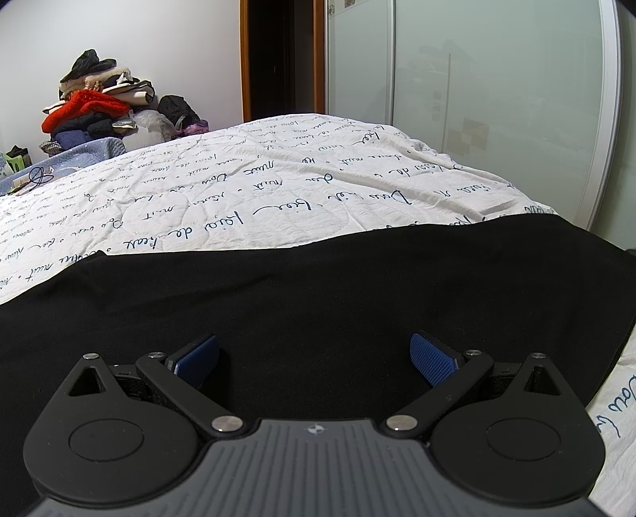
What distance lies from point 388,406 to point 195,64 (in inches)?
112.65

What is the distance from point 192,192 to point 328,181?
0.158m

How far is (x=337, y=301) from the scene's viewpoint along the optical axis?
157 mm

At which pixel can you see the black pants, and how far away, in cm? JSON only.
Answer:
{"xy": [318, 286], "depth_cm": 16.5}

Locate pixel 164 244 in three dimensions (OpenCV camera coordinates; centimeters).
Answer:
(-12.9, -1.8, 23.0)

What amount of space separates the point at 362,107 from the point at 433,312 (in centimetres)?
122.8

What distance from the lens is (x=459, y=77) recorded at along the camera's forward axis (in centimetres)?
58.4

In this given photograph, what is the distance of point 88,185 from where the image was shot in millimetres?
409

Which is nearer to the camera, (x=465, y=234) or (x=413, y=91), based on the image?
(x=465, y=234)

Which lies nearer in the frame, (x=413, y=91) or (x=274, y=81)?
(x=413, y=91)

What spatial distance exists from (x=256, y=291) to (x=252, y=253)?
40mm

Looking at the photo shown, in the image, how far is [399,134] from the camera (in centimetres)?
48.1

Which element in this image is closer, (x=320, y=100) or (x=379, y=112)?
(x=379, y=112)

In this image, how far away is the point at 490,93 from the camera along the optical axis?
1.684 feet

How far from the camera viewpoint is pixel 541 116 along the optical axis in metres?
0.408

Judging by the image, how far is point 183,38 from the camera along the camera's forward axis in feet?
6.038

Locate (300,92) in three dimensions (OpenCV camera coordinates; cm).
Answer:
(-23.3, -240.8, 365.7)

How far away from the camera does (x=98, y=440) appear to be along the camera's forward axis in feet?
0.146

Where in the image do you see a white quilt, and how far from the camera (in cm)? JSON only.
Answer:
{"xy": [278, 191], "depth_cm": 29.8}
